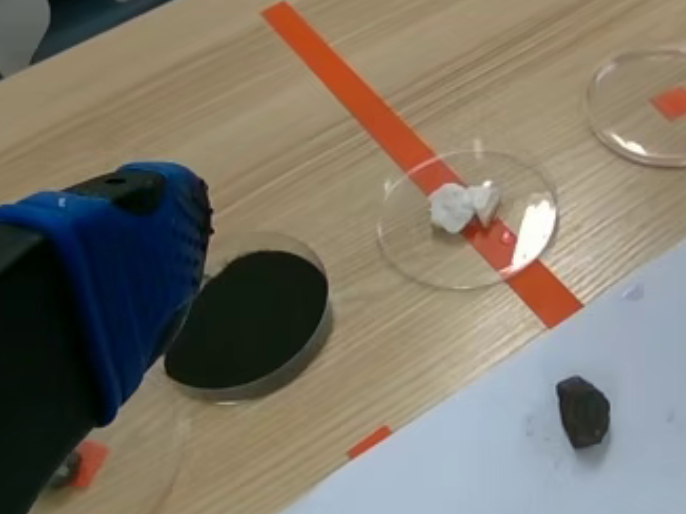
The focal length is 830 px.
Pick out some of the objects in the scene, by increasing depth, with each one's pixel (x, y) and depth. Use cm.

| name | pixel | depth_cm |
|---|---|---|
| dark brown rock | [583, 409] | 32.0 |
| black round disc | [257, 323] | 38.4 |

